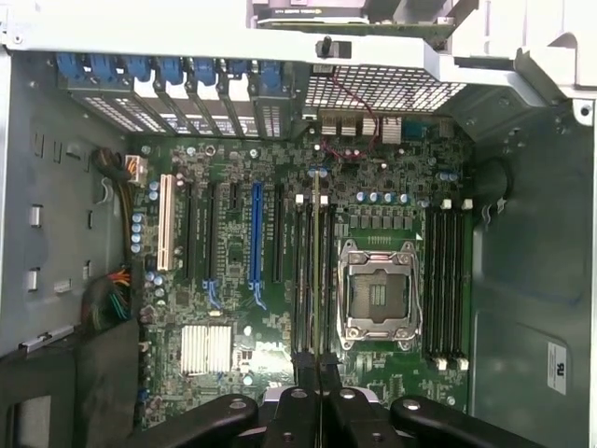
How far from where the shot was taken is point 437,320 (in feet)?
1.138

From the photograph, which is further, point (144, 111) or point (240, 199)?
point (240, 199)

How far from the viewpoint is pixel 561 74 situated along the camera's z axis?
20.7 cm

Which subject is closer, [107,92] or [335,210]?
[107,92]

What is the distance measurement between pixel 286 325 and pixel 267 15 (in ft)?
0.873

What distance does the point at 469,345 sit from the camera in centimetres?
34.9

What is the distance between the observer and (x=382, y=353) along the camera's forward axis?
1.137 feet

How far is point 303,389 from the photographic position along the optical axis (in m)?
0.105

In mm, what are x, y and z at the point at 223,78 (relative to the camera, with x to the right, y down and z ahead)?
(-48, -97, 236)

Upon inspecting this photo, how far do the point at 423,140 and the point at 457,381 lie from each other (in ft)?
0.766

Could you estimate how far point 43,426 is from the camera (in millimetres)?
210

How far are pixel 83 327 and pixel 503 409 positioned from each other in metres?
0.335

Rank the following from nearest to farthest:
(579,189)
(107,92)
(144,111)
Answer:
1. (579,189)
2. (107,92)
3. (144,111)

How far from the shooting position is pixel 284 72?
237mm

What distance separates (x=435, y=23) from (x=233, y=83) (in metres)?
0.175

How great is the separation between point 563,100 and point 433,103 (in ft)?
0.325

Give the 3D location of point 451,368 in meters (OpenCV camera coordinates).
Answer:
(0.141, 0.128, 0.333)

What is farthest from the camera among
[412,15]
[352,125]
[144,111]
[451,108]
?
[412,15]

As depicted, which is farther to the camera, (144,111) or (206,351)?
(206,351)

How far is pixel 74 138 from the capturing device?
0.836ft

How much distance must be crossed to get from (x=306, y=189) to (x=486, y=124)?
0.158m

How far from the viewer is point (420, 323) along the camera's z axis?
343mm

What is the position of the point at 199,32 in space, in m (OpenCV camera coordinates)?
(-0.052, -0.104, 0.194)
